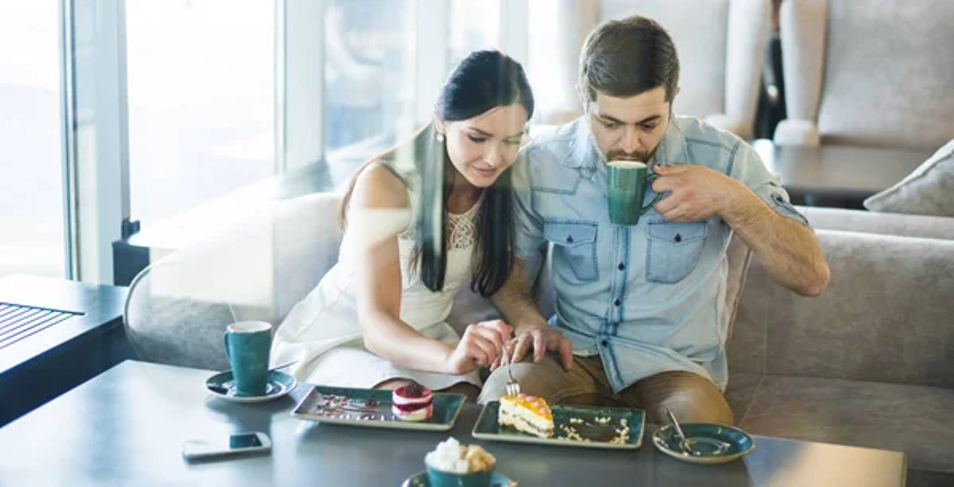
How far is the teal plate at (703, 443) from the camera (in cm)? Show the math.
Opposite edges: (652, 441), (755, 444)
True size ≈ 10.7 cm
Size in the image = √((755 − 652)² + (444 − 441)²) = 103 px
Focal length ≈ 1150 px
Depth = focal length × true size ÷ size in the image = 1150 × 10.7 ÷ 103 = 119.5 cm
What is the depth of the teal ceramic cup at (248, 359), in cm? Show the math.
Opposite edges: (248, 320), (248, 396)
True size ≈ 8.6 cm
Size in the image = 396 − 320 = 76 px
Depth = focal length × true size ÷ size in the image = 1150 × 8.6 ÷ 76 = 130.1 cm
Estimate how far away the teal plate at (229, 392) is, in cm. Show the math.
Opposite edges: (204, 384), (297, 384)
True size ≈ 10.8 cm
Size in the image = 297 − 204 = 93 px
Depth = focal length × true size ÷ size in the image = 1150 × 10.8 ÷ 93 = 133.5 cm
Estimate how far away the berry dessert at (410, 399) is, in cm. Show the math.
Opposite edges: (391, 401), (433, 401)
True size ≈ 4.5 cm
Size in the image = 433 − 391 = 42 px
Depth = focal length × true size ÷ size in the image = 1150 × 4.5 ÷ 42 = 123.2 cm
